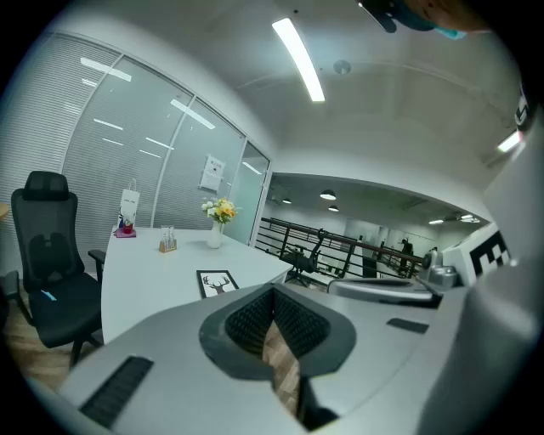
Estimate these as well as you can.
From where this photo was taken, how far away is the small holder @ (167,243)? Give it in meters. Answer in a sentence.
The camera is separated from the small holder @ (167,243) by 0.6 meters.
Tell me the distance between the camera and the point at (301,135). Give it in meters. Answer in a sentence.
By my estimate, the point at (301,135) is 2.9 meters from the camera.
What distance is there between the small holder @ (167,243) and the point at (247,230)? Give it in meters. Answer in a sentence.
The distance from the small holder @ (167,243) to the point at (247,230) is 2.3 meters.
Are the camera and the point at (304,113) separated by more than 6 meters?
No.
